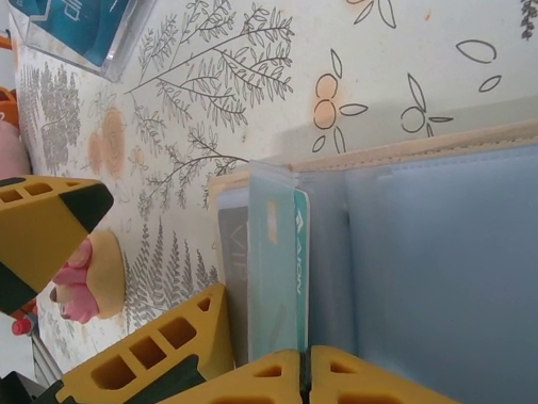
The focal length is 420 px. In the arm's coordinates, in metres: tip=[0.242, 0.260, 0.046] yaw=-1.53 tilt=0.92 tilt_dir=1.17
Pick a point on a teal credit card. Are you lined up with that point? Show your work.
Teal credit card: pixel (278, 271)
Going straight down, the gripper lands at: (391, 335)
Error right in the picture ≈ -0.024 m
Error up in the picture ≈ 0.017 m
Picture right, in the arm's axes = (cos(yaw), sin(yaw)) = (cos(-1.53), sin(-1.53)) = (0.041, -0.999)
Picture up, in the arm's axes = (-sin(yaw), cos(yaw)) = (0.999, 0.041)
Move = error right × picture right + error up × picture up = -0.024 × (0.041, -0.999) + 0.017 × (0.999, 0.041) = (0.016, 0.025) m
New position = tip + move = (0.242, 0.260) + (0.016, 0.025) = (0.258, 0.285) m
Distance to move = √(0.016² + 0.025²) = 0.030 m
Lined up (within 0.02 m)? 0.030 ≥ 0.02, so no
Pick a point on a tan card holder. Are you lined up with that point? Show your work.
Tan card holder: pixel (493, 283)
Going straight down, the gripper lands at: (391, 335)
Error right in the picture ≈ 0.027 m
Error up in the picture ≈ 0.020 m
Picture right, in the arm's axes = (cos(yaw), sin(yaw)) = (cos(-1.53), sin(-1.53)) = (0.041, -0.999)
Picture up, in the arm's axes = (-sin(yaw), cos(yaw)) = (0.999, 0.041)
Move = error right × picture right + error up × picture up = 0.027 × (0.041, -0.999) + 0.020 × (0.999, 0.041) = (0.021, -0.026) m
New position = tip + move = (0.242, 0.260) + (0.021, -0.026) = (0.263, 0.234) m
Distance to move = √(0.021² + (-0.026)²) = 0.033 m
Lined up (within 0.02 m)? 0.033 ≥ 0.02, so no
